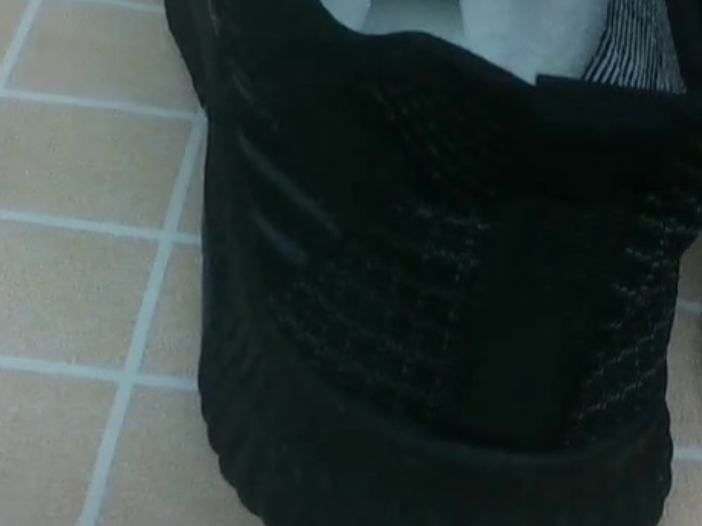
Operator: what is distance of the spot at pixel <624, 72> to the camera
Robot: It's 26.1 cm away.
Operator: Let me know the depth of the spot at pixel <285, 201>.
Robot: Roughly 22.8 cm from the viewpoint.
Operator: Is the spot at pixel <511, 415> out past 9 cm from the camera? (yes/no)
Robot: Yes.
